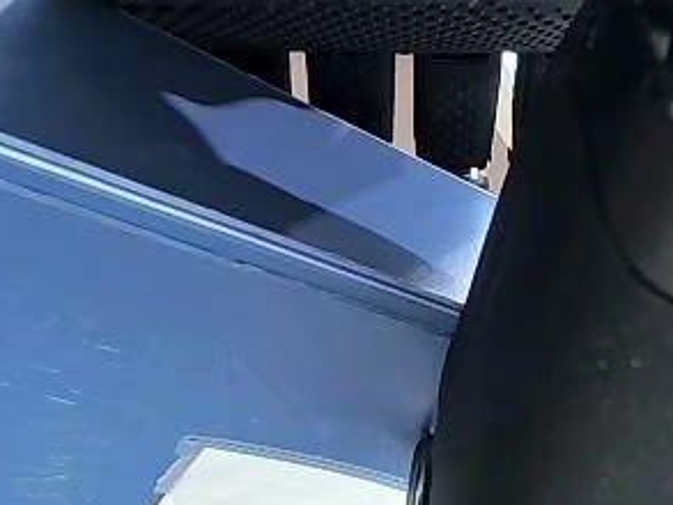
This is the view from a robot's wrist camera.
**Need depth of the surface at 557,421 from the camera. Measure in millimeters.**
Somewhere near 70 millimeters.

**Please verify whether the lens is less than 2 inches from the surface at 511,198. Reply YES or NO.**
NO

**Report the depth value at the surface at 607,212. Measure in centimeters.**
Roughly 5.8 centimeters from the viewpoint.

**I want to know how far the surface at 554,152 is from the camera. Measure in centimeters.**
I'd say 6.5 centimeters.

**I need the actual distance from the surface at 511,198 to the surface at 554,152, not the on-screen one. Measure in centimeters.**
~1.0 centimeters

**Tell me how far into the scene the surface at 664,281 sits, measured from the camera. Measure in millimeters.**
Somewhere near 57 millimeters.

